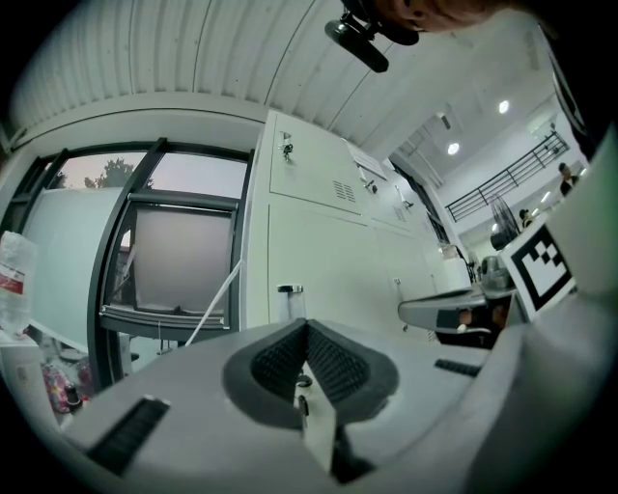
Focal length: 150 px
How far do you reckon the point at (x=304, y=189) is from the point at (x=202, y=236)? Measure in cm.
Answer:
90.2 centimeters
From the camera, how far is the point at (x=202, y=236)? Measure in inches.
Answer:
34.0 inches
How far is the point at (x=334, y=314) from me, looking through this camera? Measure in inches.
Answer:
9.1 inches
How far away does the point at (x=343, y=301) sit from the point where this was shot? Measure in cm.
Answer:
25.0 centimeters
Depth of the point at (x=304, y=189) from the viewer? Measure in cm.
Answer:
31.7 centimeters
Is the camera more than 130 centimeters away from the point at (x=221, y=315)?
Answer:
no
